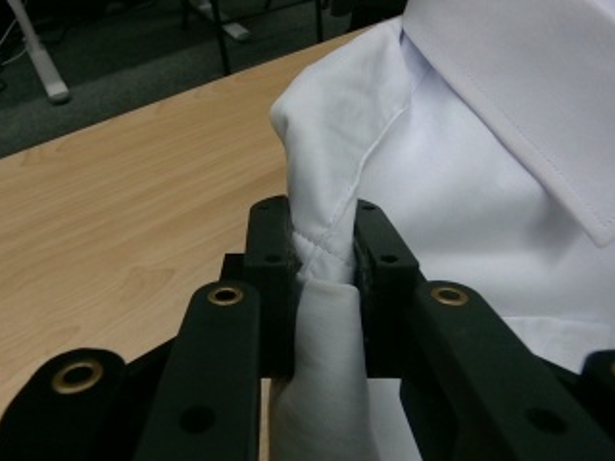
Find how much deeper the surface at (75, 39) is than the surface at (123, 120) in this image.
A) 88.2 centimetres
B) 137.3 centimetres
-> B
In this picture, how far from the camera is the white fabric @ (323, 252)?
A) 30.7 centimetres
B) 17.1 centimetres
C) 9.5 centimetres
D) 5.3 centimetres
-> C
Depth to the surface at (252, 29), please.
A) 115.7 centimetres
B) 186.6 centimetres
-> B
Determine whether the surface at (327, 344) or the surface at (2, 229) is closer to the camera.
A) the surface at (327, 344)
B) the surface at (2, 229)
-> A
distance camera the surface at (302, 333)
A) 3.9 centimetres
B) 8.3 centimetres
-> B
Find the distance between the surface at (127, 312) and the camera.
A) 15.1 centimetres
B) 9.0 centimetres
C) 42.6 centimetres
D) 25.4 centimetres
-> D
